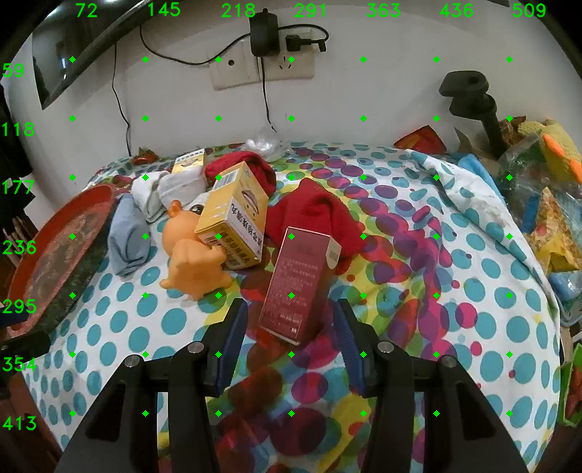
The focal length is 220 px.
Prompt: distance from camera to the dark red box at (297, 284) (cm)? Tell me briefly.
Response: Looks like 12.2 centimetres.

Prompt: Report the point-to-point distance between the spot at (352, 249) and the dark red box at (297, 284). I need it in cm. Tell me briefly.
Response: ~5.6 centimetres

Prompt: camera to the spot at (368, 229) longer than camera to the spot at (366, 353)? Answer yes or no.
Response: Yes.

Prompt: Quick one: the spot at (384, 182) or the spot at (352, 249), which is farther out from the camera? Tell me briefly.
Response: The spot at (384, 182) is further.

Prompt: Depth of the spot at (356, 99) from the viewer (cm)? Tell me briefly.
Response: That's 28.4 centimetres.

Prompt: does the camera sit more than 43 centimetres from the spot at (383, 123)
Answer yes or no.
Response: No.

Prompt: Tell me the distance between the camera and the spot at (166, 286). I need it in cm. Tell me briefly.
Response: Approximately 14.5 centimetres.

